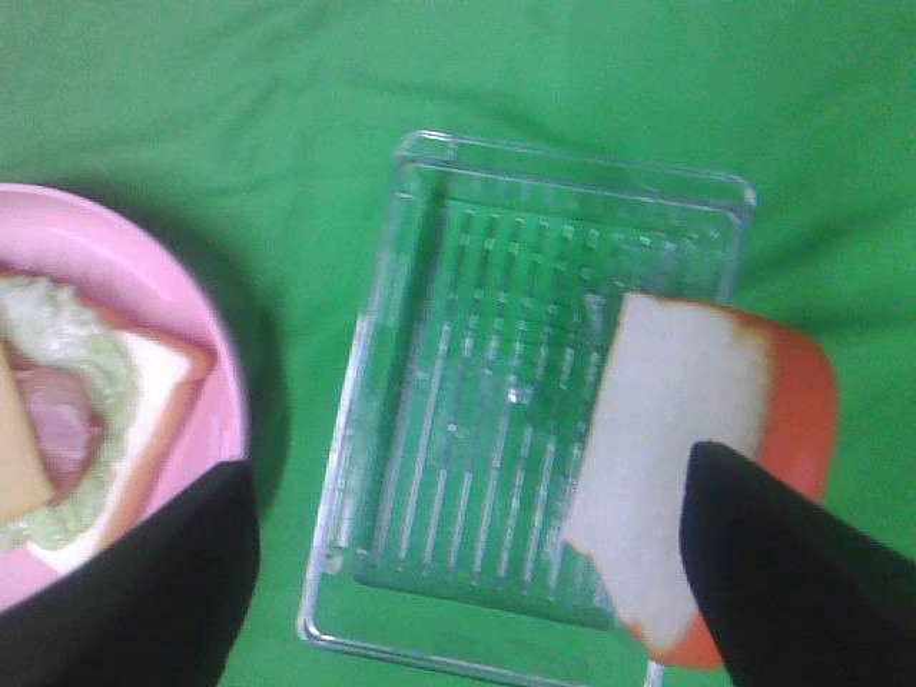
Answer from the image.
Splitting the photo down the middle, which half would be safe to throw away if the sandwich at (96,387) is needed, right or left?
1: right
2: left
1

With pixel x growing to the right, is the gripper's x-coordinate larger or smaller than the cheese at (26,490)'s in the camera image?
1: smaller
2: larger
2

